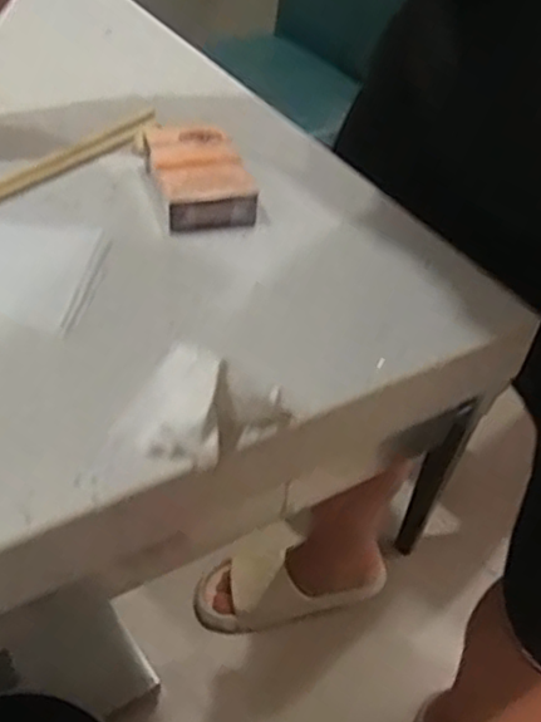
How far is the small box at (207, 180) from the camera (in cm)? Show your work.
Endpoints: (152, 182), (255, 182)
Real size ≈ 6.7 cm
Size in the image = 255 - 152 = 103 px
Focal length ≈ 810 px
Depth = focal length · real size / size in the image = 810 · 6.7 / 103 = 52.7 cm
